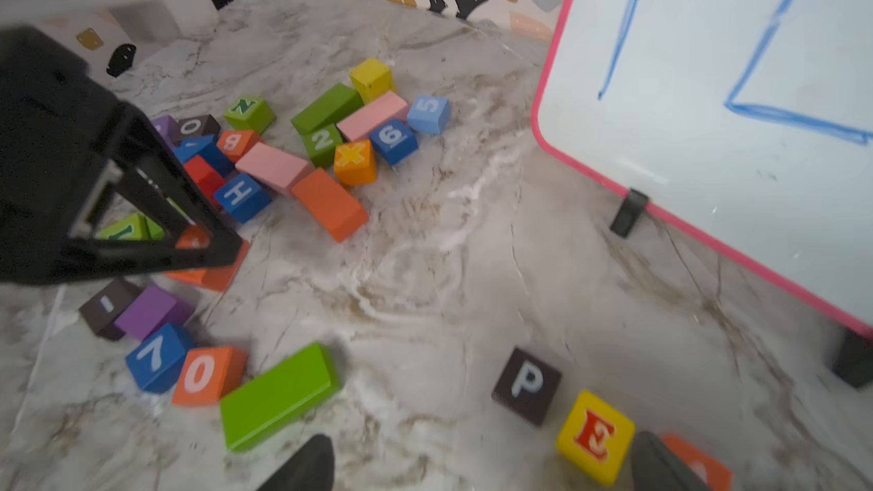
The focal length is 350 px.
Q: right or left: gripper position relative to the yellow cube at pixel (598, 430) in the photo? Answer in JSON.
A: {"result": "left"}
Q: The block at pixel (275, 398) doesn't move. Which direction in the frame, up or down, does the whiteboard at pixel (787, 112) have to travel to reach it? Answer in JSON.
A: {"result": "down"}
Q: In the image, to move the whiteboard at pixel (787, 112) to the blue cube at pixel (155, 362), is the direction down or up? Answer in JSON.
A: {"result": "down"}
Q: Going by the photo, to move the yellow cube at pixel (598, 430) to where the whiteboard at pixel (787, 112) is, would you go right or left? Answer in JSON.
A: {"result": "right"}
